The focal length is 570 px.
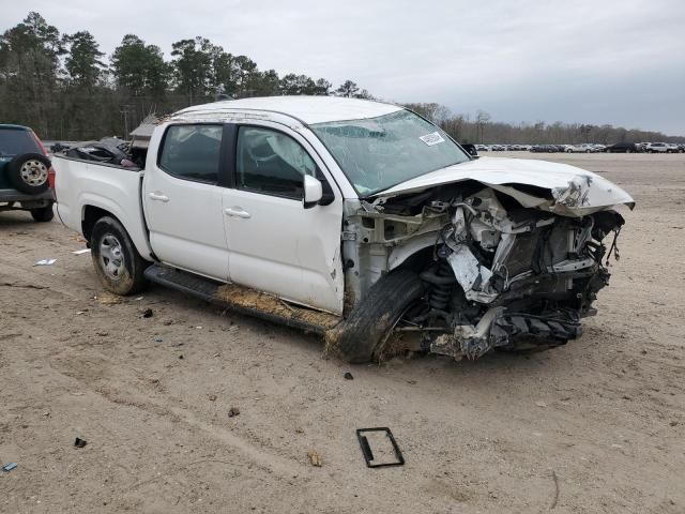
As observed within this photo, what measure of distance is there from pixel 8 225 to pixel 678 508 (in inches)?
443

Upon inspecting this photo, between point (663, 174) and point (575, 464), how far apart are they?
2581cm

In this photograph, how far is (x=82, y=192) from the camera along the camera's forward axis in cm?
611

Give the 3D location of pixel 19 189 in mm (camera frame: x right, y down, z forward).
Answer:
(-5409, -1139, 9523)

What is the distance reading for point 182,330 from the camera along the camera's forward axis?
5113 millimetres

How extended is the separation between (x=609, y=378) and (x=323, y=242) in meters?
2.25

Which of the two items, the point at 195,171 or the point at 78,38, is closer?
the point at 195,171

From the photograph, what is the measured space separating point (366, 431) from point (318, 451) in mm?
346

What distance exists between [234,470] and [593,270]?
2740 mm

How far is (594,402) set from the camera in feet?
12.2

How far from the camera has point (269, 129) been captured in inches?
175

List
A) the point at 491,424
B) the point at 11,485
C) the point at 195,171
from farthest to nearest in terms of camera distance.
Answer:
the point at 195,171
the point at 491,424
the point at 11,485

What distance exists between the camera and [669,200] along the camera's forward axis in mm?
13844

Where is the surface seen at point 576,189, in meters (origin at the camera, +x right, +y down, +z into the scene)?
(1.40, -0.41, 3.40)

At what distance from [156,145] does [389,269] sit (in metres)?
2.69

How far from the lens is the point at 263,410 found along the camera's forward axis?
3684 millimetres

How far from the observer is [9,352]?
458 centimetres

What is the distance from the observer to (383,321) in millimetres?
3887

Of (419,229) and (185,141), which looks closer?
(419,229)

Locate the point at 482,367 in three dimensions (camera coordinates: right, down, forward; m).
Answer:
(1.04, 0.82, 4.22)

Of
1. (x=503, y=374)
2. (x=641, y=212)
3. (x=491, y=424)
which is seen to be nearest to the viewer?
(x=491, y=424)

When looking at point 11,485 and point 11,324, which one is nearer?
point 11,485

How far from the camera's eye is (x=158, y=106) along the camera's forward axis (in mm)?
49188
